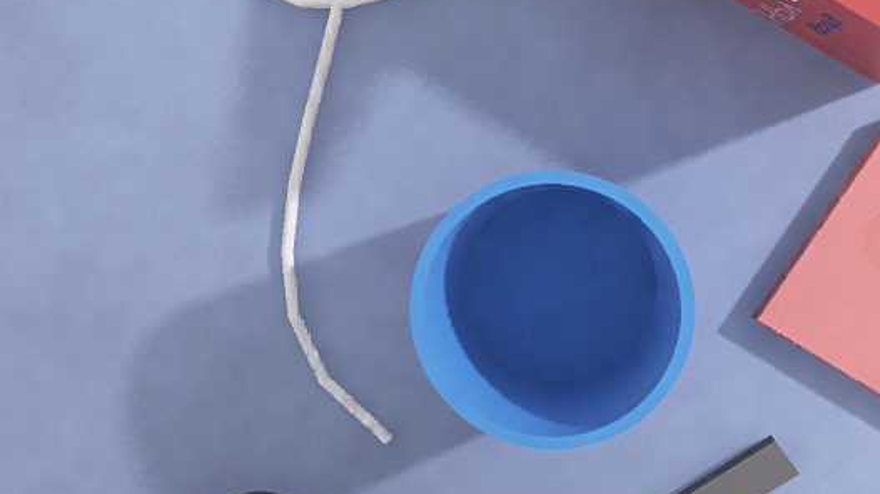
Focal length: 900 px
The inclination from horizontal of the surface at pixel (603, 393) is 87 deg.
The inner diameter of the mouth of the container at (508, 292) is 7.3 centimetres.
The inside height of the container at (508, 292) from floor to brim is 5.9 centimetres.
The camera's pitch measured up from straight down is 11 deg.
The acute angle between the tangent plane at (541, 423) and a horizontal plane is 89 deg.
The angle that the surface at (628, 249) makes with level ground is 0 deg.
